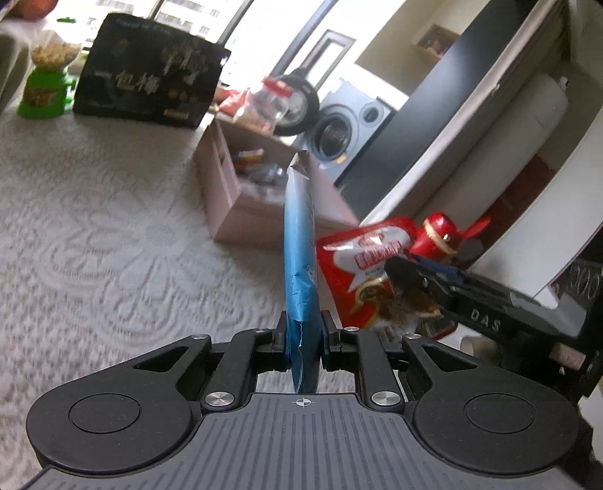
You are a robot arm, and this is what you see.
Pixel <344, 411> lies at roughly 5.6 centimetres from the camera.
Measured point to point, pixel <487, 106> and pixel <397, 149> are 62.9 centimetres apart.
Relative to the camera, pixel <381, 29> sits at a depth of 162.7 centimetres.
